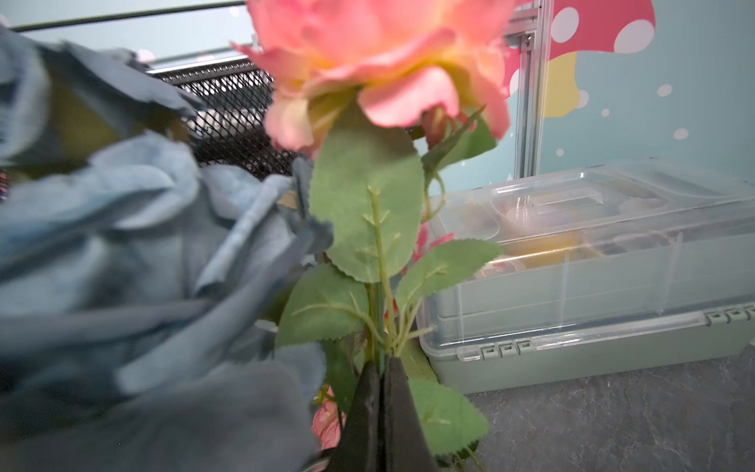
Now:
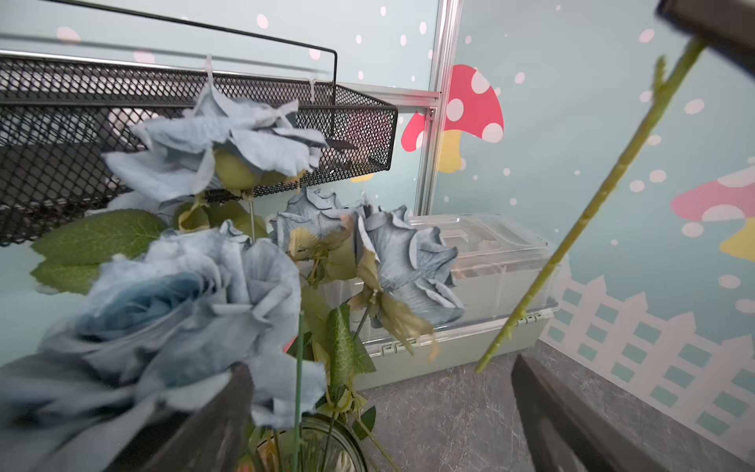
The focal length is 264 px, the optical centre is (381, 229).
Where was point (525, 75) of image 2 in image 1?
out of view
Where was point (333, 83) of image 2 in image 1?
hidden
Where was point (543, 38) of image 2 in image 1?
out of view
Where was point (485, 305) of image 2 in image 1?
[641, 293]
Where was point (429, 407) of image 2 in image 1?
[555, 429]
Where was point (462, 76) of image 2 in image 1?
out of view
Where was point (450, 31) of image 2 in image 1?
out of view
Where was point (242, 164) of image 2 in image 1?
moved
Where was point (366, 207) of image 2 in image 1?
moved
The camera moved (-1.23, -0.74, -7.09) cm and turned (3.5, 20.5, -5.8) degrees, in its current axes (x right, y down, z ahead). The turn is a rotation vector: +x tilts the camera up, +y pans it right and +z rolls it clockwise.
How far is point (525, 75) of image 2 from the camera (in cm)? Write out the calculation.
In image 1: out of view, so can't triangulate
Depth ≈ 52.2 cm
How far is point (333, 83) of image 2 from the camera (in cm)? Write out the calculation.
In image 1: hidden, so can't triangulate
Depth ≈ 42.7 cm
